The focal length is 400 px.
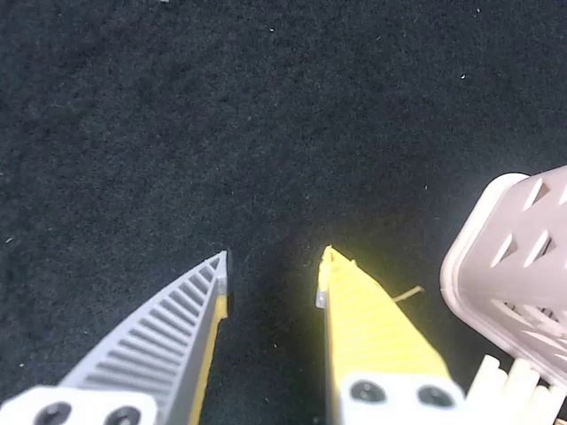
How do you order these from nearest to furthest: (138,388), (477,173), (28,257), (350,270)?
1. (138,388)
2. (350,270)
3. (28,257)
4. (477,173)

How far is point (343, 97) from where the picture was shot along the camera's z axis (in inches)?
7.03

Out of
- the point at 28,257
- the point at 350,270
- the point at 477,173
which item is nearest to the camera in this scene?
the point at 350,270

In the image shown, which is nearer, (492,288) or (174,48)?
(492,288)

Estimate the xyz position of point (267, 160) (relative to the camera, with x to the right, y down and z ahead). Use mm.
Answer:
(-3, -20, 170)

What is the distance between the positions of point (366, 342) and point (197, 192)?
9.5 centimetres

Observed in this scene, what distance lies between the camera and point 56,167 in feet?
0.519

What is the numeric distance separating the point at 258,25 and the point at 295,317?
0.127 meters

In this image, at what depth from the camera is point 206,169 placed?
166 millimetres

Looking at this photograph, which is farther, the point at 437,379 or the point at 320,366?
the point at 320,366

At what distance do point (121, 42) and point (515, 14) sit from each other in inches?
7.34

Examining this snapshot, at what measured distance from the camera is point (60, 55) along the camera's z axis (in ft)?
0.542

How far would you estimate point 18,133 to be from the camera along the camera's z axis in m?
0.158

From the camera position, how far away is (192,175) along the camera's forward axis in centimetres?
16.5

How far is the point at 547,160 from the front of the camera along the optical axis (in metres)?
0.187

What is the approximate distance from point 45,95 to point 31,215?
0.049 meters

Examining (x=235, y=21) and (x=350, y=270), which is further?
(x=235, y=21)

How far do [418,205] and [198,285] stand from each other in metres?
0.109

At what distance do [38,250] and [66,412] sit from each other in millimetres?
106

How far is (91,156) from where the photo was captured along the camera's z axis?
0.161 meters

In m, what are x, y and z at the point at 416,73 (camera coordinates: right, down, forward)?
(0.066, -0.061, 0.185)

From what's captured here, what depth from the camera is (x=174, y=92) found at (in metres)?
0.169

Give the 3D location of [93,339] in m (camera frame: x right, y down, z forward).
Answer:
(-0.067, 0.049, 0.150)
